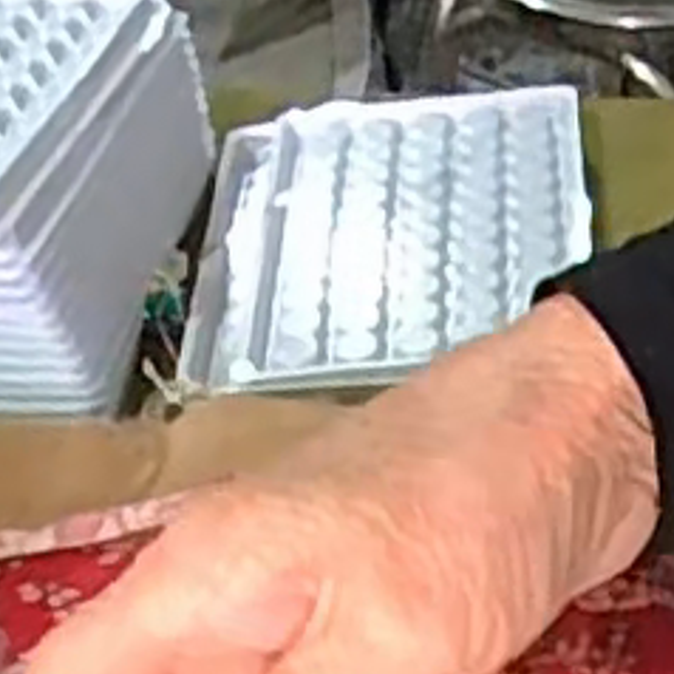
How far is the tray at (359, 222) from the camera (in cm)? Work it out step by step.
Edge pixels: (203, 240), (593, 240)
Actual span ~ 11.1 cm
Span in the image = 593 - 203 = 390 px
Focal length ~ 1690 px
Depth = focal length * actual span / span in the image = 1690 * 11.1 / 390 = 48.1 cm
